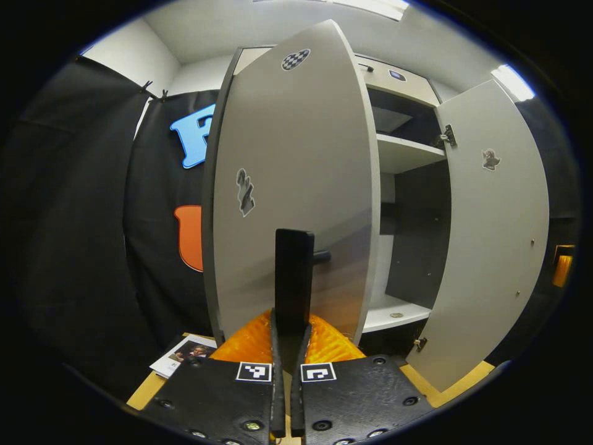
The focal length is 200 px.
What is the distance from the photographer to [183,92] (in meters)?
0.69

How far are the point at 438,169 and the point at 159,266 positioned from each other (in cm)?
104.5

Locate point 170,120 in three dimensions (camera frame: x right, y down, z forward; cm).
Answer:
(-59.7, -56.1, 68.1)

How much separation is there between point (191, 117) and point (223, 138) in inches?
28.11

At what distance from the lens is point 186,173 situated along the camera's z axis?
72.0 cm

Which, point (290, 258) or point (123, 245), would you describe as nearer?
point (290, 258)

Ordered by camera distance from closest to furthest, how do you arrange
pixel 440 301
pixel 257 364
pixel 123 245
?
pixel 257 364 → pixel 440 301 → pixel 123 245

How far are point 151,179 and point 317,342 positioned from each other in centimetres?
90.4

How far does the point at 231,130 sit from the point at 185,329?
38.51 inches

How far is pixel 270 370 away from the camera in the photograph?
0.06 metres

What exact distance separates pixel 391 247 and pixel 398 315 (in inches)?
11.15

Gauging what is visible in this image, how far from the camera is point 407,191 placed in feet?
1.72

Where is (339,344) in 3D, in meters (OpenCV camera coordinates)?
(0.025, 0.077, 0.089)

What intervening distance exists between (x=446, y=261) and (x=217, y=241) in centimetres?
46.1

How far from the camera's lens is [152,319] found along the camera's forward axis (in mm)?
656

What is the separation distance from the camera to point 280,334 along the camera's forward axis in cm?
10.8

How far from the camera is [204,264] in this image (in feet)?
0.93

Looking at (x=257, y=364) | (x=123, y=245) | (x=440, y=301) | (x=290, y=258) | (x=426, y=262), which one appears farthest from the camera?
(x=123, y=245)

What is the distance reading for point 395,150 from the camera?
37.0cm

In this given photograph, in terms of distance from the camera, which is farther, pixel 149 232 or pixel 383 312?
pixel 149 232

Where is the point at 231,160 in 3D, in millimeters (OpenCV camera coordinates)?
(-85, -94, 242)

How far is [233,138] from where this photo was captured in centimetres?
24.4

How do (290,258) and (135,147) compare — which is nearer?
(290,258)
